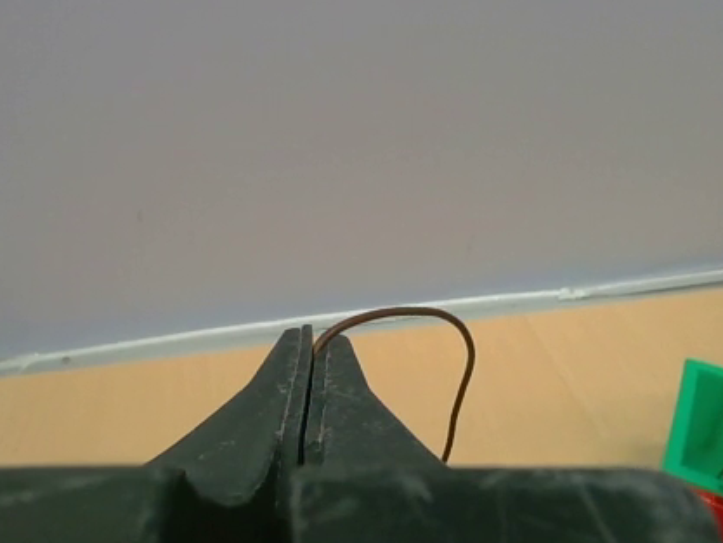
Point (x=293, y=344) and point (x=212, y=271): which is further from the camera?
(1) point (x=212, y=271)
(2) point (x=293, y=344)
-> 1
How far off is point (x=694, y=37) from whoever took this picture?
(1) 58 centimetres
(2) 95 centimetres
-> 1
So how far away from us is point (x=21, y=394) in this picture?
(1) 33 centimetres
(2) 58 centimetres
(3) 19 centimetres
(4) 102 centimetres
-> 2
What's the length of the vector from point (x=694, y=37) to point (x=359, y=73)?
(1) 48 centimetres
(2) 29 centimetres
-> 2
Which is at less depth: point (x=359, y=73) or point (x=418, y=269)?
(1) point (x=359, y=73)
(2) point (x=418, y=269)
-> 1
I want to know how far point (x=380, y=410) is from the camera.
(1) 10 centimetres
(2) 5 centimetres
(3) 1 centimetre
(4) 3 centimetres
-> 1
